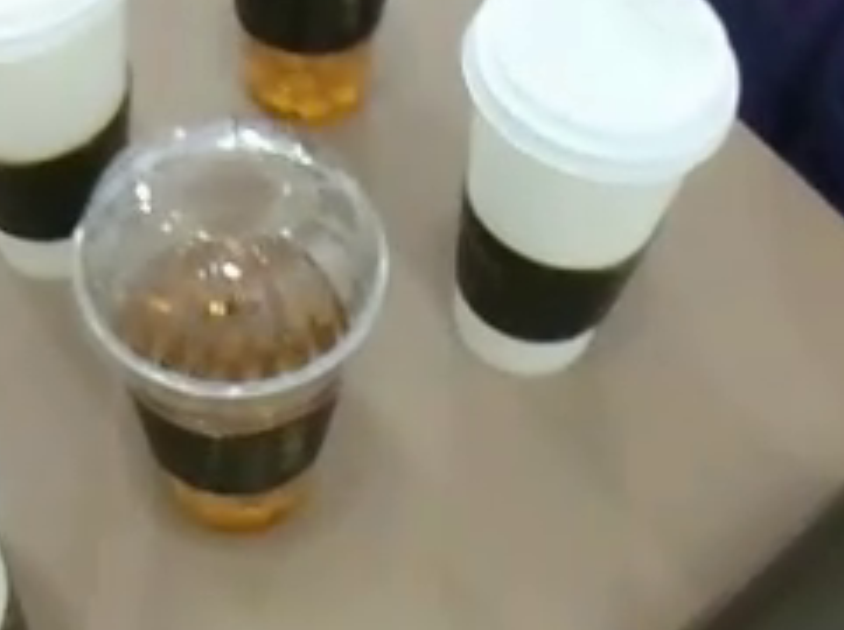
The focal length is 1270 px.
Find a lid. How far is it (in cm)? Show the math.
Location: (597, 61)
Endpoints: (464, 66), (733, 66)
Apparent span = 733 - 464 = 269 px
Physical span: about 8.7 cm
Depth = focal length * physical span / apparent span = 1270 * 8.7 / 269 = 41.1 cm
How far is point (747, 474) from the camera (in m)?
0.515
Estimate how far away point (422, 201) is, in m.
0.561
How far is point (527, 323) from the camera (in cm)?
48.7
